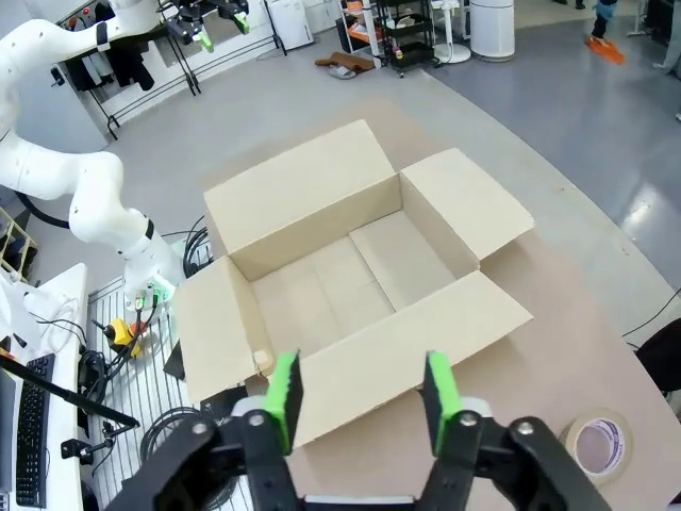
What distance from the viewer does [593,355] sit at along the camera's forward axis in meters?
0.50

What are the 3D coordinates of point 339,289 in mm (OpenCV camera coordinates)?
(-1, 45, 684)

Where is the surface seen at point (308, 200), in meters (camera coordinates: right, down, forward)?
(-0.059, -0.114, 0.677)

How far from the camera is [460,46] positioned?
2949 mm

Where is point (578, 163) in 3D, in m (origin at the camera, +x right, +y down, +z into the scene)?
(1.407, -0.596, 1.888)

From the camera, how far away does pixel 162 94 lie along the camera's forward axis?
3564 mm

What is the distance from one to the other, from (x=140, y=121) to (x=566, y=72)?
13.618ft

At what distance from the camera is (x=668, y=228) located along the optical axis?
1.49 meters

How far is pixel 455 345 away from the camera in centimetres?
47.0

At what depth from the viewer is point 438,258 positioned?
675mm

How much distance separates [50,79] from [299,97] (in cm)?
248.8

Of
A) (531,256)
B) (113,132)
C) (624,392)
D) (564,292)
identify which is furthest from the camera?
(113,132)

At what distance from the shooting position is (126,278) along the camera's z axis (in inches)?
35.59

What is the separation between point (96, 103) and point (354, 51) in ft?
9.04

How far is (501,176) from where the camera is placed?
1947 mm

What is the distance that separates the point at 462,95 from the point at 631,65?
6.458ft

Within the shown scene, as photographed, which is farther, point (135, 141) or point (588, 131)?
point (135, 141)

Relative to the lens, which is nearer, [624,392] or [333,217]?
[624,392]

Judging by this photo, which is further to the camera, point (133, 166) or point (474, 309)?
point (133, 166)

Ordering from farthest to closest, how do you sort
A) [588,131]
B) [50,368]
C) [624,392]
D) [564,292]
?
[588,131] > [50,368] > [564,292] > [624,392]

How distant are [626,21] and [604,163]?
3.52 metres

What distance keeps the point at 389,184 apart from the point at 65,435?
96.1cm

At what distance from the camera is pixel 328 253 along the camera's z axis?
28.98 inches
